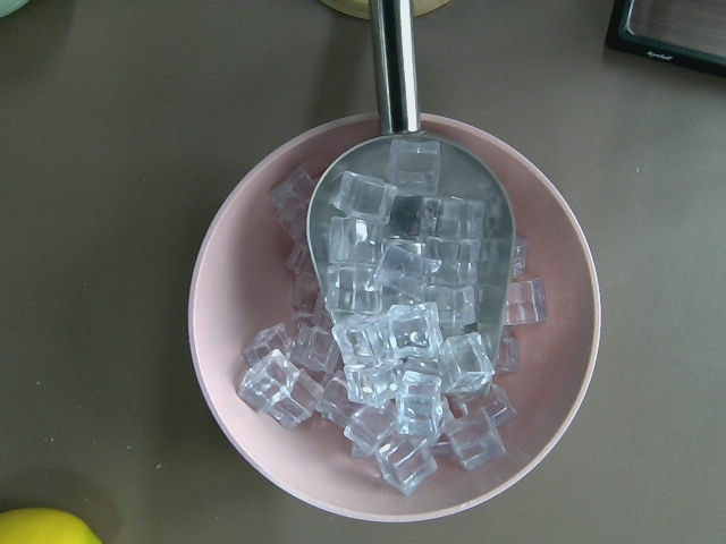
Now determine: the spot at 221,410 or the spot at 453,79, which is farther from the camera?
A: the spot at 453,79
B: the spot at 221,410
=> A: the spot at 453,79
Which one is deeper in the image, the spot at 263,84 or the spot at 264,438?
A: the spot at 264,438
B: the spot at 263,84
=> B: the spot at 263,84
Please report the distance between the lens and the spot at 9,235.
A: 0.22 m
B: 0.35 m
C: 0.09 m
D: 0.14 m
=> B: 0.35 m
Depth of the spot at 643,479 from the viewer?
A: 0.18 m
B: 0.36 m
=> B: 0.36 m
Measure how far the spot at 221,410 and the spot at 447,76 are from each other.
A: 0.25 m
B: 0.49 m
C: 0.13 m
D: 0.97 m
=> A: 0.25 m
I want to know how far the spot at 9,235 is from the spot at 264,438.
A: 0.23 m
B: 0.07 m
C: 0.12 m
=> A: 0.23 m
